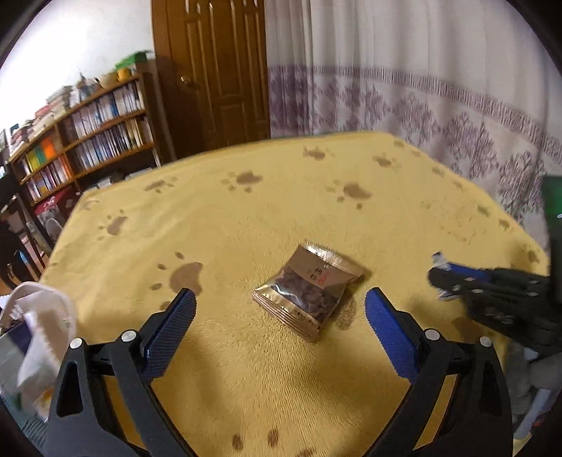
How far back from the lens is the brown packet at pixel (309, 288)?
Close to 16.6 centimeters.
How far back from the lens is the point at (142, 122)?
Close to 112.3 centimeters.
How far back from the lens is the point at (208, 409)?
Close to 10.9 centimeters.
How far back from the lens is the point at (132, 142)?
Close to 119.5 centimeters.
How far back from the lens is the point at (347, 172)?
Close to 33.8 centimeters.
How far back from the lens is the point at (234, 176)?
Close to 34.1 centimeters.
